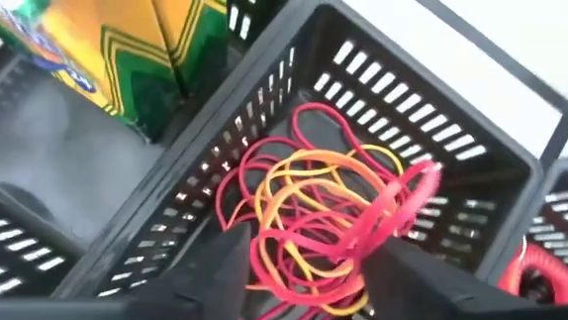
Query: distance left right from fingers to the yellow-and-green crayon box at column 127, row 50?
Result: Best guess: 5.4 cm to the left.
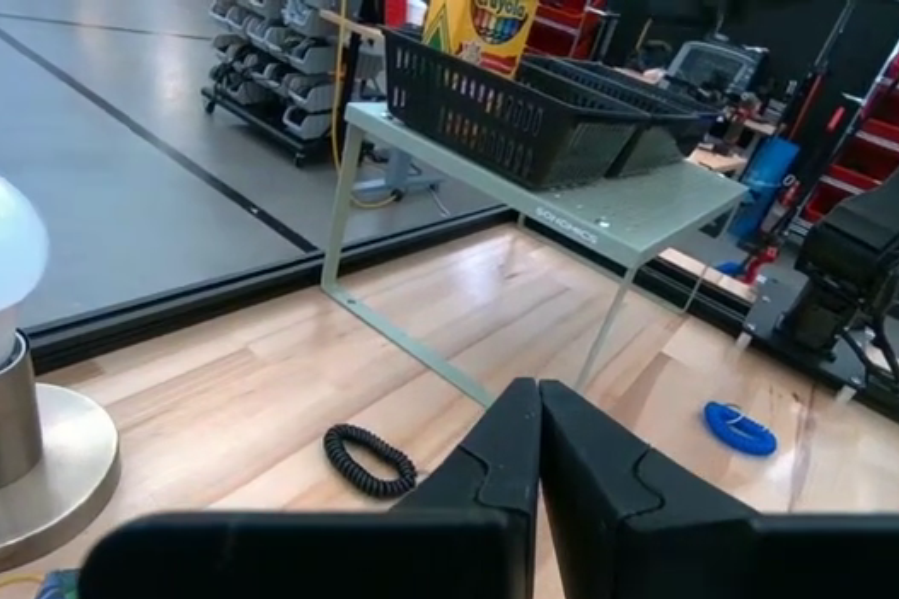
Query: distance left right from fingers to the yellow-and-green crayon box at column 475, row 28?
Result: Best guess: 2.0 cm to the left.
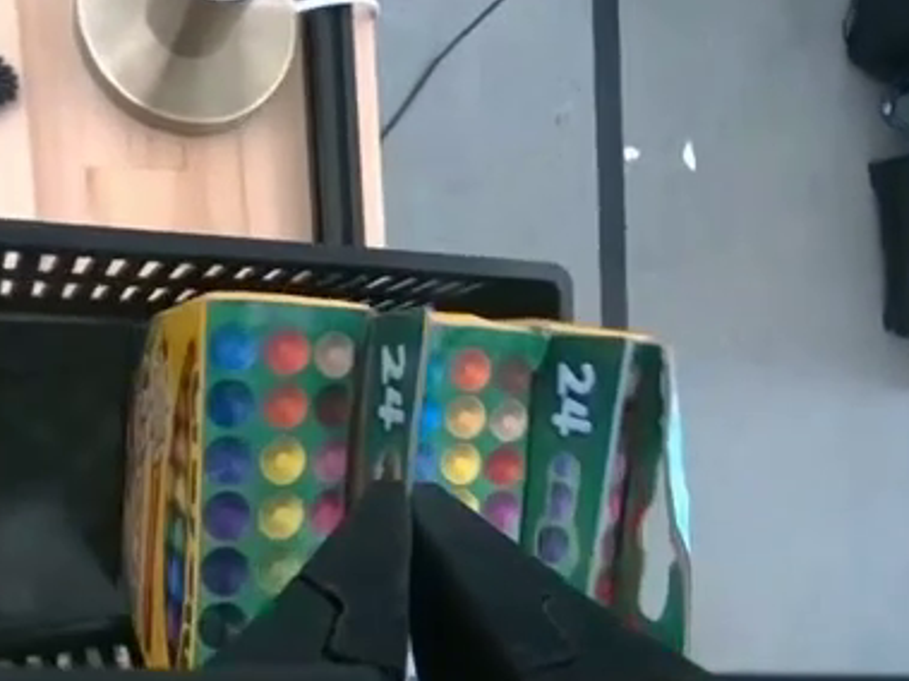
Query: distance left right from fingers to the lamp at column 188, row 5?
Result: Best guess: 7.1 cm to the left.
